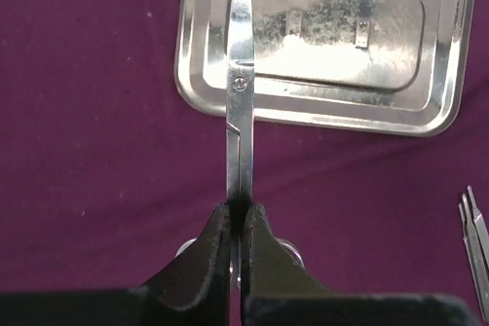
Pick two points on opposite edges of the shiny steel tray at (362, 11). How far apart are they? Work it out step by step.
Actual span ≈ 25.0 cm
Edge pixels: (182, 6), (467, 39)
Span in pixels = √((467 − 182)² + (39 − 6)²) = 287 px
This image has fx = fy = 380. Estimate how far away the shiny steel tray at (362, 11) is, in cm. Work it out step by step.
Depth = focal length × actual span ÷ span in pixels = 380 × 25.0 ÷ 287 = 33.1 cm
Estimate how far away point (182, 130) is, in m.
0.310
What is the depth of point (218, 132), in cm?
31.4
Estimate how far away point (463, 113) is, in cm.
34.5
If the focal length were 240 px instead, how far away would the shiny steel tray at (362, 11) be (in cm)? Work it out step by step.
Depth = focal length × actual span ÷ span in pixels = 240 × 25.0 ÷ 287 = 20.9 cm
